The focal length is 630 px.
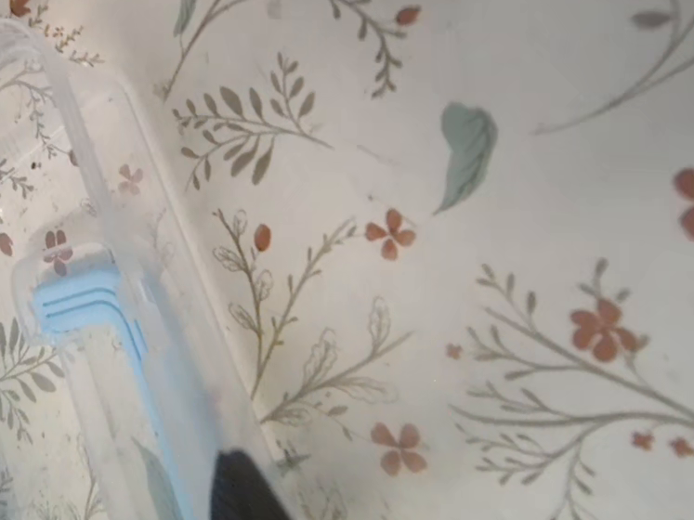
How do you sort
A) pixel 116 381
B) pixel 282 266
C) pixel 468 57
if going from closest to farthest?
pixel 468 57, pixel 282 266, pixel 116 381

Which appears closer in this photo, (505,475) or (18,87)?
(505,475)

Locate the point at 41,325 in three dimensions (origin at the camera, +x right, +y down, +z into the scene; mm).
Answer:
(-117, 28, 234)

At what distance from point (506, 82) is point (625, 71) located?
0.93 inches

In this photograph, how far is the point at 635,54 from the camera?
174 millimetres

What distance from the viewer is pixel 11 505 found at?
25.7 cm

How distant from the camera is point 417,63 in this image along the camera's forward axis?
18.8 cm

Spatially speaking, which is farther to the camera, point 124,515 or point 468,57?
point 124,515

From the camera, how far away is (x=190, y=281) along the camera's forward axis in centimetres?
21.5

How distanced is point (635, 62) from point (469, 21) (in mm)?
36

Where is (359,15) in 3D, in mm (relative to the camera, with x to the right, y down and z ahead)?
(4, -67, 191)

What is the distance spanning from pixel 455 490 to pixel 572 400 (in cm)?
3.7

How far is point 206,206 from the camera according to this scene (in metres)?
0.213

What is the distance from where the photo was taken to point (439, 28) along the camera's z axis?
185 mm

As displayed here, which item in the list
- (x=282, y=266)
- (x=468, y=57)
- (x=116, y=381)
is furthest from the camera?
(x=116, y=381)

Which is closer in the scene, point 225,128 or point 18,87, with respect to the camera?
point 225,128

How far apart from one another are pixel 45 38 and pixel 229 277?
12.0cm

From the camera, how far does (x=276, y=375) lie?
21.1cm

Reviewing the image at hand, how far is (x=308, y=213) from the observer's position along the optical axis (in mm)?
202

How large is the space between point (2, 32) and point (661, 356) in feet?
0.787

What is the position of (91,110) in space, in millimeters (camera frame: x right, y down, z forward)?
(-95, -52, 224)

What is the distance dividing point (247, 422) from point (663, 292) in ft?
0.368

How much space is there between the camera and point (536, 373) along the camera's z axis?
0.620ft
